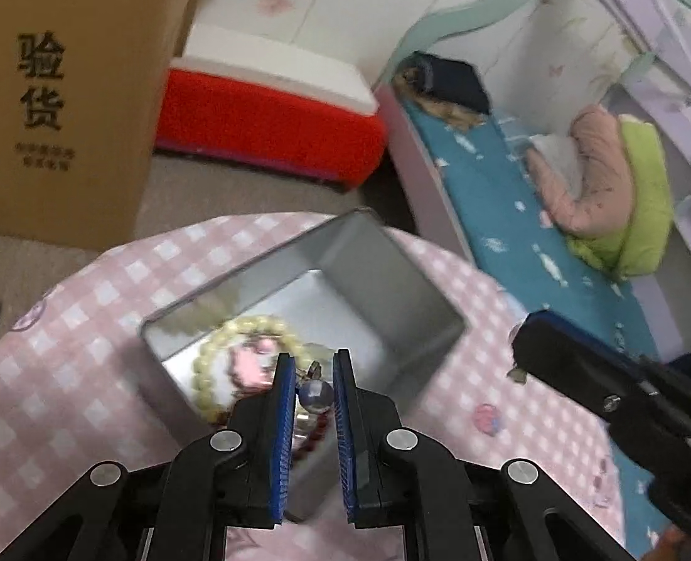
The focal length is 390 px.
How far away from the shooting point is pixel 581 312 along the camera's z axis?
1075 mm

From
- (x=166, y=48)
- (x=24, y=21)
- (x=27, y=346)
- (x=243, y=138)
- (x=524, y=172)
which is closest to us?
(x=27, y=346)

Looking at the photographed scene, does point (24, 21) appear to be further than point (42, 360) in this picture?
Yes

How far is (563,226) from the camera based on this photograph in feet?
4.230

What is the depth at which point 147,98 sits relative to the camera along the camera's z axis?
62.5cm

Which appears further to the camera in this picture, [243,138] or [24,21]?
[243,138]

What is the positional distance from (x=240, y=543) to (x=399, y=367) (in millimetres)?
149

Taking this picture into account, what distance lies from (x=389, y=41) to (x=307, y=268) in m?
1.390

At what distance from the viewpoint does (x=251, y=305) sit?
222mm

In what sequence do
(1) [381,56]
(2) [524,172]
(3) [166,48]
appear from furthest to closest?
(2) [524,172] > (1) [381,56] > (3) [166,48]

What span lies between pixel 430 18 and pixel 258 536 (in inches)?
61.45

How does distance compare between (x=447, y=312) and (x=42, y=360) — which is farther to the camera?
(x=447, y=312)

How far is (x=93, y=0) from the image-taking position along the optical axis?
1.309ft

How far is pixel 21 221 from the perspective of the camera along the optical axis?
0.747 meters

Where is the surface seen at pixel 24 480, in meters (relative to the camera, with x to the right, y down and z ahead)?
(-0.148, 0.097, 0.116)

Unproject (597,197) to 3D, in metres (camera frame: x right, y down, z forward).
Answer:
(0.938, -0.296, 1.194)

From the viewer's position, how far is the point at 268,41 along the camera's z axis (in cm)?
116.3

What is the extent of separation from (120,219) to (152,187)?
11.02 inches

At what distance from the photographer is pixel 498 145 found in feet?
4.783

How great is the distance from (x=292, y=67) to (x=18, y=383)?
47.89 inches

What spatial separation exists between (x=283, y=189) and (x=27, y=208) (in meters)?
0.857

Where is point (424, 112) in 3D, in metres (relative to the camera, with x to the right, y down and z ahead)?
(0.288, -0.587, 1.261)

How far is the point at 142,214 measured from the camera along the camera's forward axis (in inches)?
40.13
